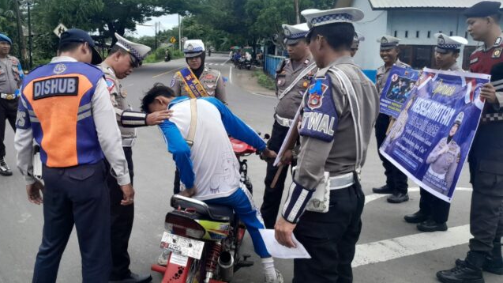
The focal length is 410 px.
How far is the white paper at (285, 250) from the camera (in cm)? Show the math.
Edge pixels: (262, 239), (310, 256)
Physical size ≈ 28.9 cm
Apparent size = √((310 - 262)² + (256 - 239)²) = 51 px
Depth = focal length · physical size / apparent size = 410 · 28.9 / 51 = 232.3 cm
